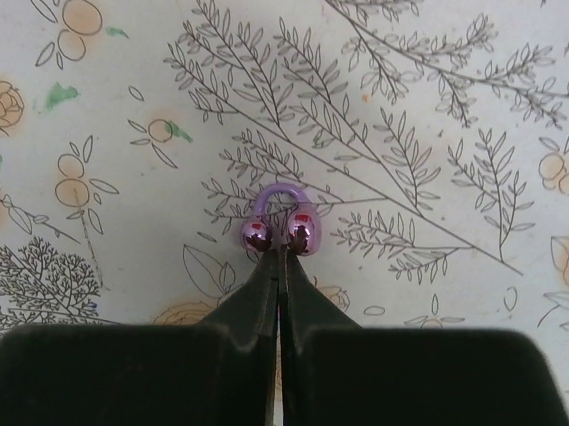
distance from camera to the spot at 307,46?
About 129mm
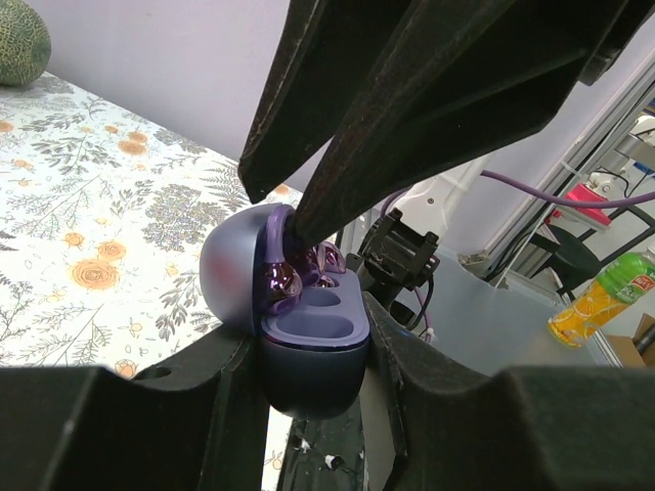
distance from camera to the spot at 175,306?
About 413mm
